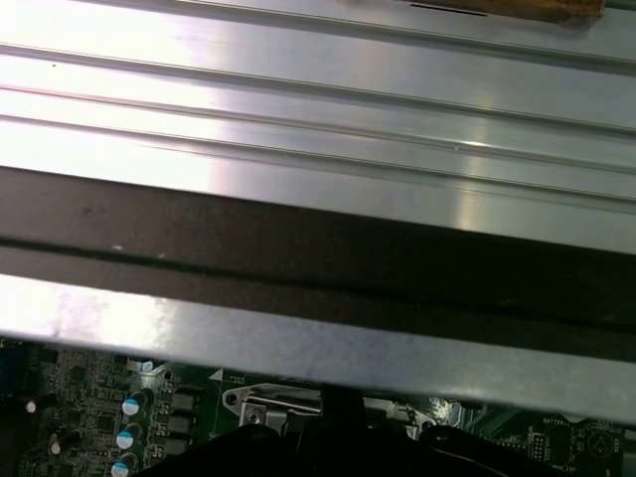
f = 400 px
### Which one's further back, the point at (203, 25) or the point at (582, 264)?
The point at (203, 25).

### What's the depth of the point at (153, 73) in this frame? [mm]
220 millimeters.

### What's the depth of the point at (464, 64) in this frame? [mm]
224 millimeters.

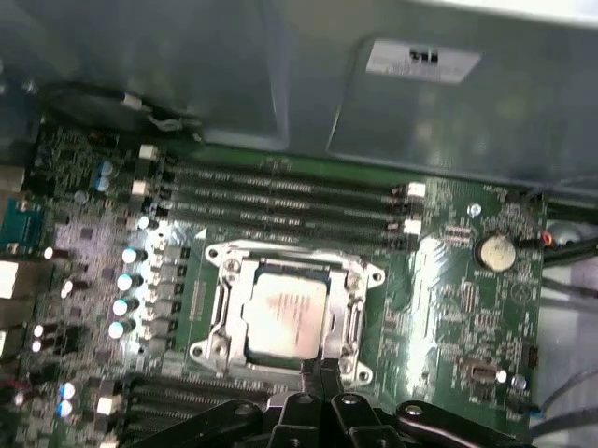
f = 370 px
### Which one's further back, the point at (476, 104) or the point at (232, 216)?
The point at (232, 216).

### What's the depth of the point at (28, 241) in this frame? [mm]
210 millimeters.

### What's the depth of the point at (316, 74) in this frame? [mm]
127 millimeters.

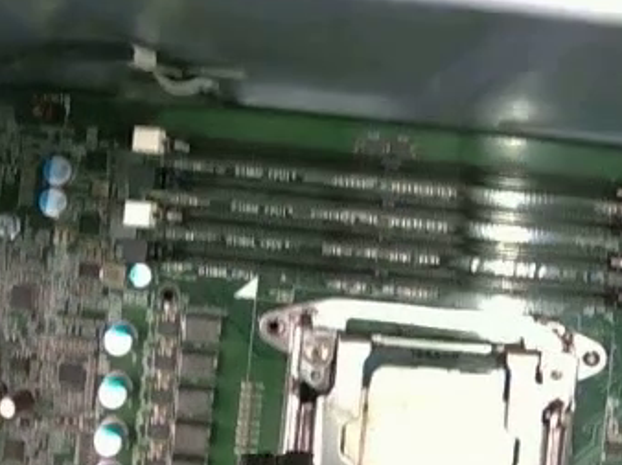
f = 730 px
### What's the depth of the point at (530, 261) in this frame? [mm]
225 millimeters.

### What's the depth of the point at (92, 254) in this frame? [mm]
211 millimeters.

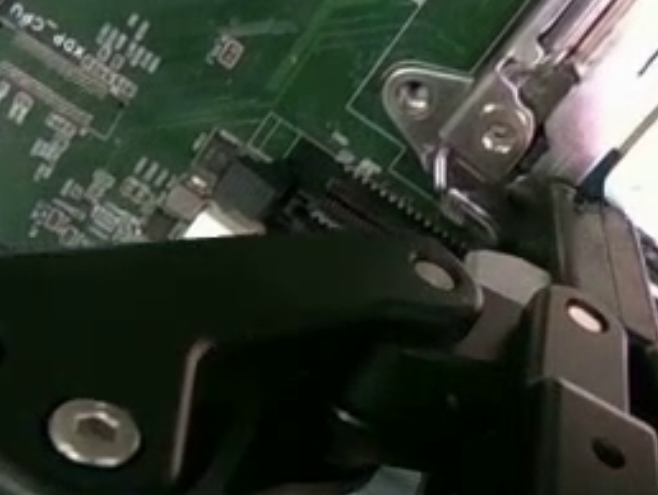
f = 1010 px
### What's the depth of the point at (133, 182) in this frame? [mm]
168 millimeters.

### What's the depth of the point at (6, 31) in this frame? [mm]
160 millimeters.

